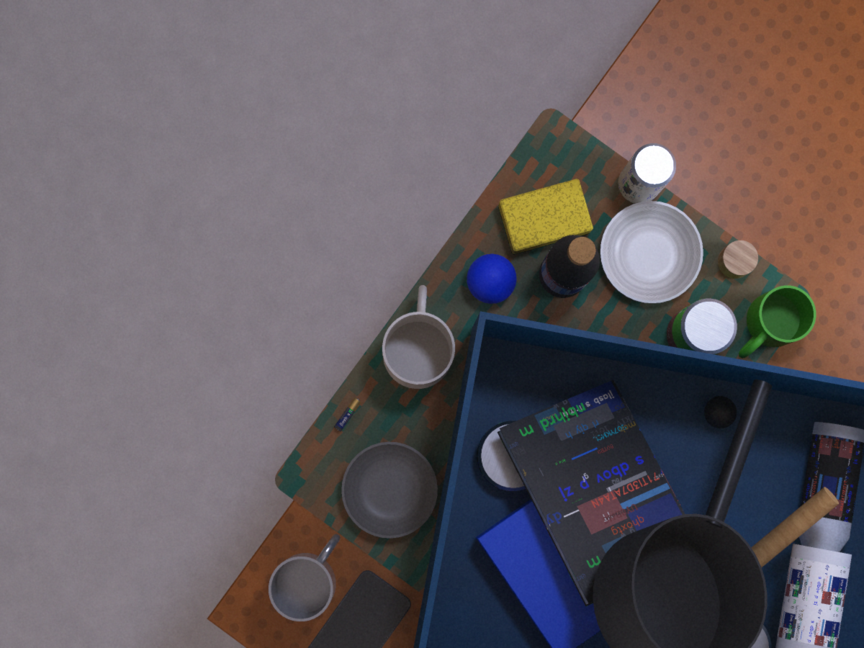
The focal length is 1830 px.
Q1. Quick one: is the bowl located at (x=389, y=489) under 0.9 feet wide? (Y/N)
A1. Y

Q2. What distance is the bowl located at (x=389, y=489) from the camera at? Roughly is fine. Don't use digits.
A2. seven feet

